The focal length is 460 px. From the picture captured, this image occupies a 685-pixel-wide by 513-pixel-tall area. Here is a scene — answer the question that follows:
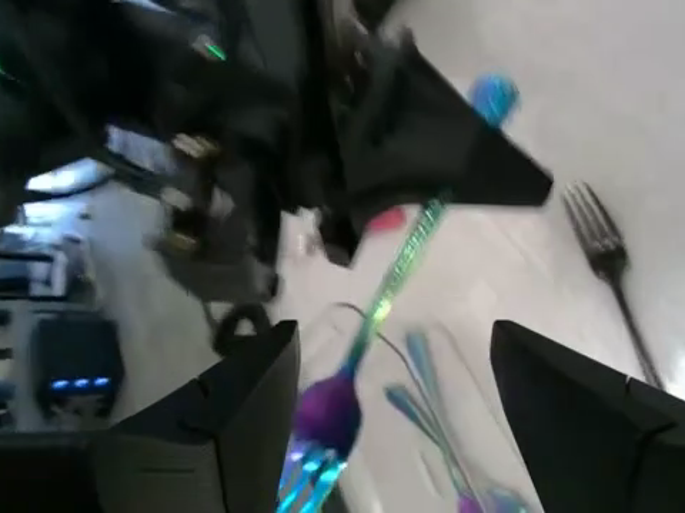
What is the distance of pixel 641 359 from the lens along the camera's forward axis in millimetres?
311

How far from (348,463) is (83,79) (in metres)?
0.47

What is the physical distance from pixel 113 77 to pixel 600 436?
172mm

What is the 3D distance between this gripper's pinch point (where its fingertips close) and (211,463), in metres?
0.06

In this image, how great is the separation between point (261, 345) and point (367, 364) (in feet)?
1.44

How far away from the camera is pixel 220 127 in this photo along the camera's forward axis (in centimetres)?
16.9

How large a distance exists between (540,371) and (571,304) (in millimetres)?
306

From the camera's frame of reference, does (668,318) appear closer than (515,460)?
Yes

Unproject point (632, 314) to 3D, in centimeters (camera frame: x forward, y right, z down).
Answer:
(31.8, 20.4, 4.1)

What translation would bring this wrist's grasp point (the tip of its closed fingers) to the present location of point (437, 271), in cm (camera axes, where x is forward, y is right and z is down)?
(34.7, 8.1, -0.5)

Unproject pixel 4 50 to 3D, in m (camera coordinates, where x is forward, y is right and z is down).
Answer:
(0.155, -0.112, -0.069)

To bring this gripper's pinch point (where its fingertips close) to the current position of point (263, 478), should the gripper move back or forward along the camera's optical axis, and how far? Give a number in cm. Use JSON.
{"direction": "back", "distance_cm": 3.0}

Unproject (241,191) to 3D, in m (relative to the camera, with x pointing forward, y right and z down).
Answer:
(0.171, -0.037, -0.024)

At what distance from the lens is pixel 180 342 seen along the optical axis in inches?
106.76

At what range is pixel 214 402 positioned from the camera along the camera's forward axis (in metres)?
0.07

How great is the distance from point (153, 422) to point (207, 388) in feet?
0.04

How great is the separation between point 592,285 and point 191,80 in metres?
0.31

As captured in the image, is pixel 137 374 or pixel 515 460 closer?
pixel 515 460

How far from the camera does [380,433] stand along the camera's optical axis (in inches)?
19.14

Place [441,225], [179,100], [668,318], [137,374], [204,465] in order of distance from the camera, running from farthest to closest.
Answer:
[137,374]
[441,225]
[668,318]
[179,100]
[204,465]

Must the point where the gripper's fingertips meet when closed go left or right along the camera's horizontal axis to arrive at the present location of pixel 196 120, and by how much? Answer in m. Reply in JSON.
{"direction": "left", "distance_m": 0.066}

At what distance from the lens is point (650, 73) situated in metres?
0.33

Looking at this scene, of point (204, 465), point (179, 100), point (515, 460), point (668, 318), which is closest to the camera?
point (204, 465)

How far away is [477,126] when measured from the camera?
0.567 feet

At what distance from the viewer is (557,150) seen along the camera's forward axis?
37.4 centimetres

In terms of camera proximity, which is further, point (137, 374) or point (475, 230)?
point (137, 374)

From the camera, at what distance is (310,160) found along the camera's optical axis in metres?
0.17
